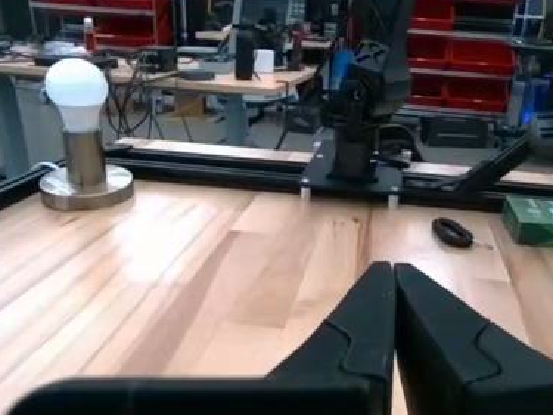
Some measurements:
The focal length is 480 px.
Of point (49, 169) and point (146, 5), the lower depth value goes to point (49, 169).
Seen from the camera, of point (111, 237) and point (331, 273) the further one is point (111, 237).
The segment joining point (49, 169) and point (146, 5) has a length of 3926 mm.
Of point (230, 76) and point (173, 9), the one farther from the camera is point (173, 9).
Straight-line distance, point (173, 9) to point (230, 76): 2901 mm.
